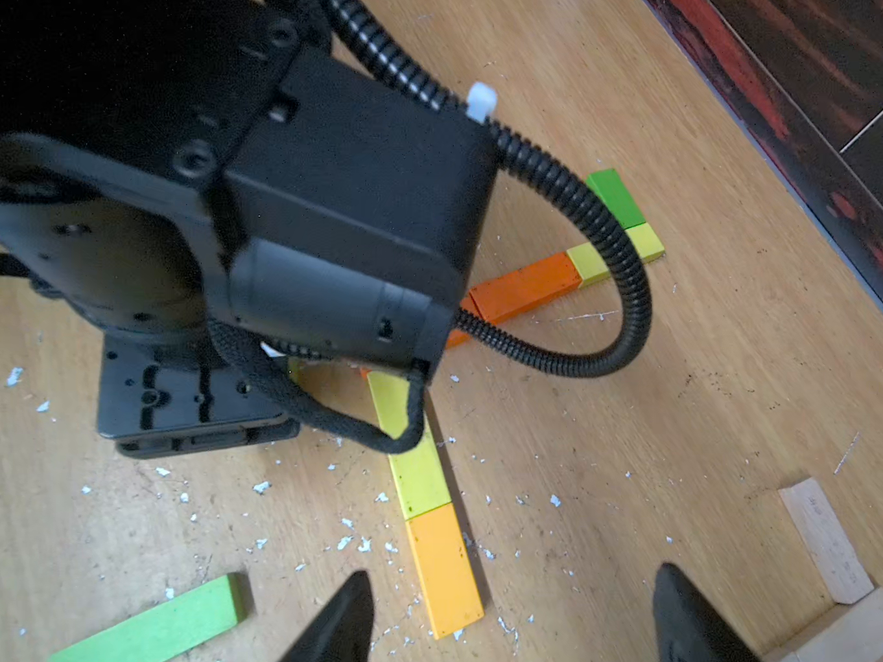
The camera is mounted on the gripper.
(1) How much lateral travel brings the tool tip in line with the long yellow block @ (416, 466)? (Unit: cm) Answer in JSON. Use signs: + is right.
Solution: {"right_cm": -5.4}
(2) Does the TCP fall short of the long yellow block @ (416, 466) after 33cm along its heading? Answer in JSON.
Solution: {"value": false}
(3) Where along the depth axis is the yellow-orange block @ (447, 579), counting from the camera? (Unit: cm) Answer in JSON.
Solution: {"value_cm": 24.6}
(4) how far till the fingertips are even with the green block @ (161, 633)
(Unit: cm) Answer in JSON.
Solution: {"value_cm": 6.7}
(5) How far do I shift left or right to line up with the yellow-orange block @ (447, 579)? (Unit: cm) Answer in JSON. Use signs: + is right.
Solution: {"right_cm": -3.3}
